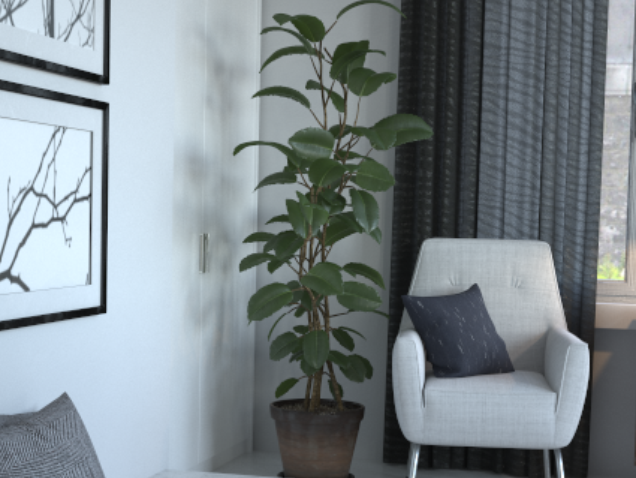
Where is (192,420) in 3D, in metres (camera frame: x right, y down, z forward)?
(-0.41, 0.59, 4.32)

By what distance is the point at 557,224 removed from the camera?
4571mm

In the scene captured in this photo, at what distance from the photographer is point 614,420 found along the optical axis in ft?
15.2

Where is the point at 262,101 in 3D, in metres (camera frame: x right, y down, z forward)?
(-0.21, -0.51, 4.95)

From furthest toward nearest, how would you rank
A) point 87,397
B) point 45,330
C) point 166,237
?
point 166,237, point 87,397, point 45,330

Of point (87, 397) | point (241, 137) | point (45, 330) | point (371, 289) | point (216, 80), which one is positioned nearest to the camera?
point (45, 330)

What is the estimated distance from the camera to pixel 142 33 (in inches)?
140

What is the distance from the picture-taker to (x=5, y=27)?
2.78 metres

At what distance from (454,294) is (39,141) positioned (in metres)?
1.74

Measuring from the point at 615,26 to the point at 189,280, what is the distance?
1.73 metres

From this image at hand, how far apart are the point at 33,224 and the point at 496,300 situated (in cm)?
197

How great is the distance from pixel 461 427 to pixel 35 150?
1.66 meters

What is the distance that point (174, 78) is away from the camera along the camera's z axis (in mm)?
3793

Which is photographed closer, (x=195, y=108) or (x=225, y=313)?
(x=195, y=108)

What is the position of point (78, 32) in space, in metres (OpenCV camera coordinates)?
(-0.56, -0.48, 3.12)

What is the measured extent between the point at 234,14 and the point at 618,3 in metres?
1.33

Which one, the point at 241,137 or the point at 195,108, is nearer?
the point at 195,108

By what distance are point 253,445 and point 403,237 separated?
99 cm

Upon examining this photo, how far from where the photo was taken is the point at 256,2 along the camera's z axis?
16.0 feet

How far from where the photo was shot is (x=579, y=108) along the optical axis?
455 centimetres

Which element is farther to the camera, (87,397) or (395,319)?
(395,319)

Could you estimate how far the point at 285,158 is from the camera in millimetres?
4928

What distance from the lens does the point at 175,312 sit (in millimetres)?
4142
